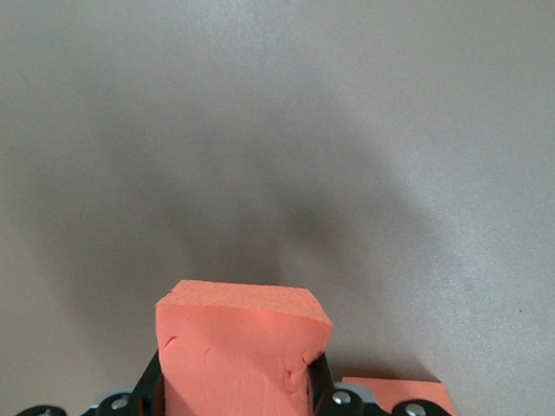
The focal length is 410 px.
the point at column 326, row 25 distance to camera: 27.3 cm
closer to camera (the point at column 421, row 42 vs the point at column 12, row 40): the point at column 421, row 42
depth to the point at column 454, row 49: 25.2 cm
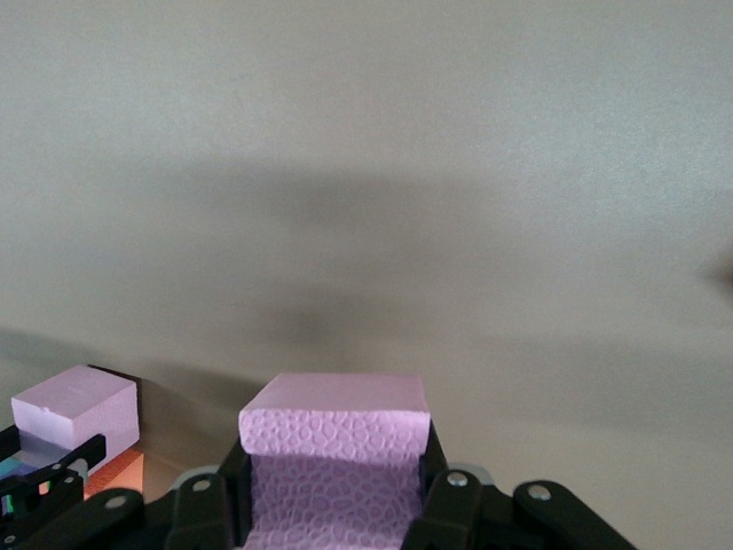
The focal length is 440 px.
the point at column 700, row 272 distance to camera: 27.4 cm
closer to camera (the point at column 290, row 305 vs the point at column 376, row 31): the point at column 376, row 31
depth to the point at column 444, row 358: 32.3 cm
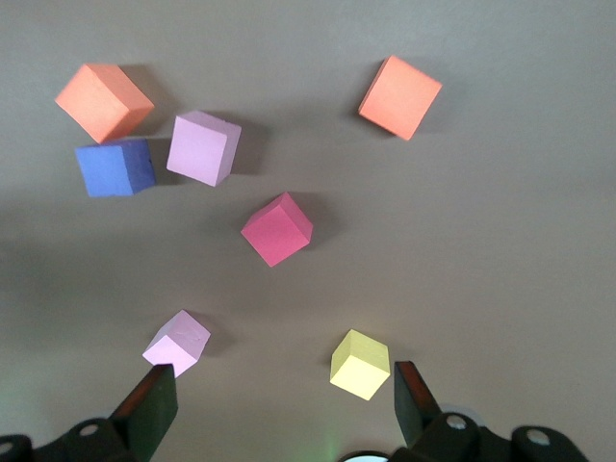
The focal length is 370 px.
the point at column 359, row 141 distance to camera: 44.9 cm
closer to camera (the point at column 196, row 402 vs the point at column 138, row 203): the point at column 138, row 203
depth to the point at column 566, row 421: 58.6 cm
